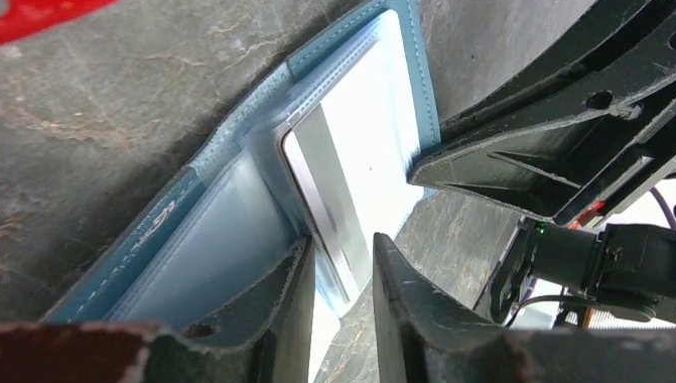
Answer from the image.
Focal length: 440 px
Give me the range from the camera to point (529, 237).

44.7 centimetres

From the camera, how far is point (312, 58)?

13.1 centimetres

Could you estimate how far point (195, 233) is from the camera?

10.9 centimetres

